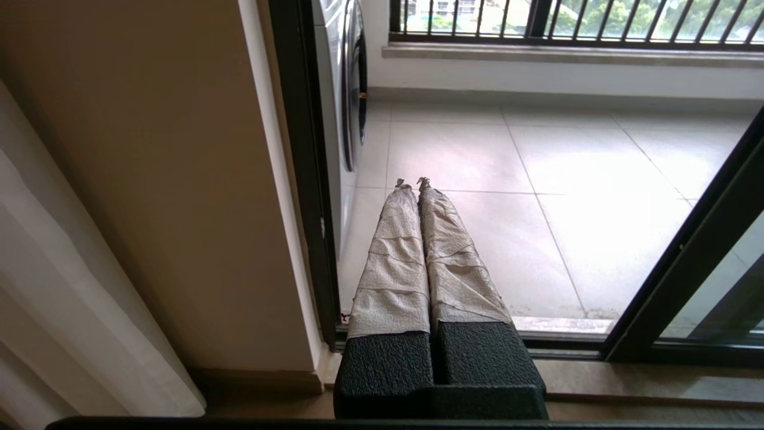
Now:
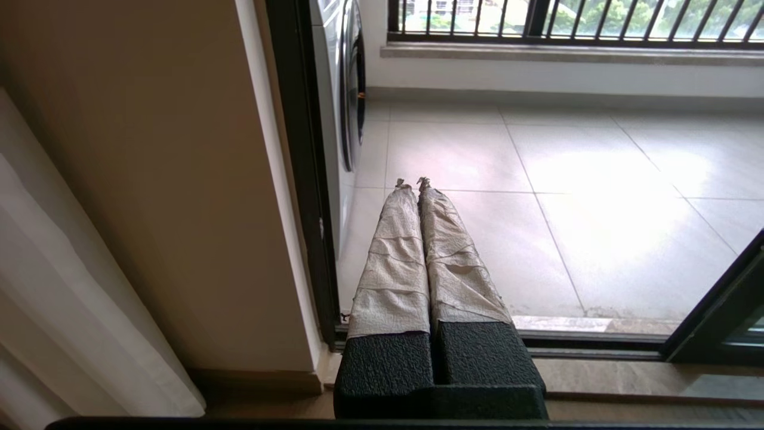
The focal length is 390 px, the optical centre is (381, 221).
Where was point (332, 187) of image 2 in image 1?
[333, 186]
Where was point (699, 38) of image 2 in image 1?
[701, 40]
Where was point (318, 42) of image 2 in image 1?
[320, 42]
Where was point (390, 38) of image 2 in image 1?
[392, 38]
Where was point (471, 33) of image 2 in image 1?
[472, 33]
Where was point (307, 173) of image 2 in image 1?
[309, 173]
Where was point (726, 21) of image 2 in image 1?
[728, 22]
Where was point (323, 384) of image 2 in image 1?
[324, 384]
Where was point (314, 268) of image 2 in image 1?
[315, 268]
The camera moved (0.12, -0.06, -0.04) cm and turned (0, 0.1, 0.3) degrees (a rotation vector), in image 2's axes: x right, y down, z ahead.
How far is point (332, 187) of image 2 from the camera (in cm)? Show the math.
Same point in image 1: (333, 186)
Lens distortion: small
With the camera's turn undone = (333, 186) rotated by (0, -0.1, -0.3) degrees = (332, 186)
Shift in y = 186 - 187 = -1 px, too small to triangulate
Depth ≈ 97.2 cm
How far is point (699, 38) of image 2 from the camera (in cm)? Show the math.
Same point in image 1: (701, 40)
Lens distortion: small
With the camera's turn undone = (701, 40) rotated by (0, -0.1, -0.3) degrees = (699, 39)
Shift in y = 39 - 38 = 1 px, too small to triangulate
Depth ≈ 199.0 cm
